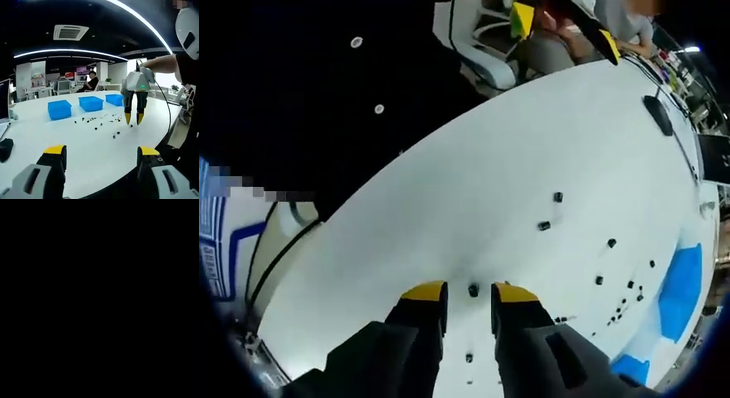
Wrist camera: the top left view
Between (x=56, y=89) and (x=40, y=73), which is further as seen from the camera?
(x=40, y=73)

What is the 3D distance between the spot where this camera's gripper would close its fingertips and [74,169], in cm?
9.6

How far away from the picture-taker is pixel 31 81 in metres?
2.973

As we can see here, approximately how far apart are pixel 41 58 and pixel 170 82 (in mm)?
6913

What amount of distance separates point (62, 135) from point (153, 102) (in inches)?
31.17

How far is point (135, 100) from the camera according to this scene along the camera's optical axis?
2.567 feet

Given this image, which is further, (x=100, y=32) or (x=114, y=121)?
(x=100, y=32)

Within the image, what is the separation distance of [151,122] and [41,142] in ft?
1.421

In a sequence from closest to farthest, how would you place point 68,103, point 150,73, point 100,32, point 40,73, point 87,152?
point 87,152 → point 150,73 → point 68,103 → point 100,32 → point 40,73

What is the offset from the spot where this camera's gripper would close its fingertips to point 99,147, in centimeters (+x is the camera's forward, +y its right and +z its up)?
(8.5, 0.2, -6.5)

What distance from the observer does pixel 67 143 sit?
215 mm

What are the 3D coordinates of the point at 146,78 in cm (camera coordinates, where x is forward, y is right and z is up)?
(22.3, 13.4, 6.3)

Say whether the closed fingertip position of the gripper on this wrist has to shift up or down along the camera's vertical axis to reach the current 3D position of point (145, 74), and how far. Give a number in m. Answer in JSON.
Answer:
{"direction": "up", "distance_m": 0.135}

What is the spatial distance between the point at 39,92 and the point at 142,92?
324.3cm

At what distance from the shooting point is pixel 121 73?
5.041 m

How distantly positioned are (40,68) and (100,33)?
2.963 m

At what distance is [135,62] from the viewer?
456.7cm

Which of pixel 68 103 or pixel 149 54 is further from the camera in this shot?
pixel 149 54

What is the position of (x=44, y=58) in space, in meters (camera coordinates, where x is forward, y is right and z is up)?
(3.836, -3.105, 2.395)

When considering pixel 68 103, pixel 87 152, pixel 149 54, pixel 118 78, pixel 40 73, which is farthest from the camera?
pixel 118 78

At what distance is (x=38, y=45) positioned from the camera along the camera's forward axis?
227.0 cm

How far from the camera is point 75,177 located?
0.365 feet

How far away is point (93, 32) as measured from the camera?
2228 mm

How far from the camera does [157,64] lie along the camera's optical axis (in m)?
0.278

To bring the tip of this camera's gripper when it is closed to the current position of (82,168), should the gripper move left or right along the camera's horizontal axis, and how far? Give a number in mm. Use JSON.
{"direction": "left", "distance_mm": 34}

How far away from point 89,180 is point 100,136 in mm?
154

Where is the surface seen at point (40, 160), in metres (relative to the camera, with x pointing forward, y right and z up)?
(0.053, -0.057, -0.056)
